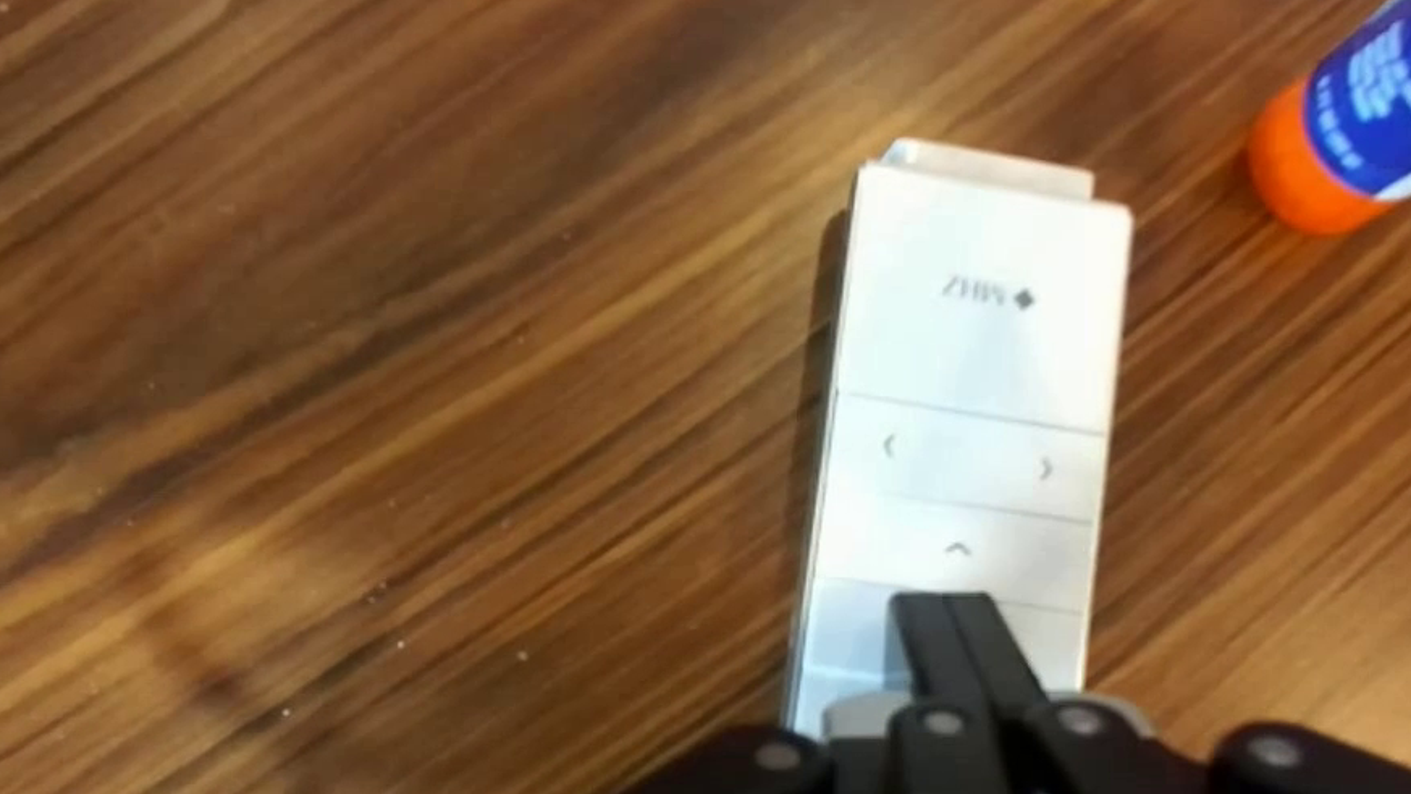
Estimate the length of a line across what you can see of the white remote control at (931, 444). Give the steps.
True size ≈ 4.6 cm
Edge pixels: (810, 432), (1106, 463)
Size in pixels = √((1106 - 810)² + (463 - 432)²) = 298 px
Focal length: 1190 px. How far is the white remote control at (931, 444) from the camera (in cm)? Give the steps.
Depth = focal length × true size / size in pixels = 1190 × 4.6 / 298 = 18.4 cm
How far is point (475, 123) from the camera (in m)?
0.189
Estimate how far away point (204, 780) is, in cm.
17.6
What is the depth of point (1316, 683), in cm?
19.8
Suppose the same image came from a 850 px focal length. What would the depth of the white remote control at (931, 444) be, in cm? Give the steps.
Depth = focal length × true size / size in pixels = 850 × 4.6 / 298 = 13.1 cm
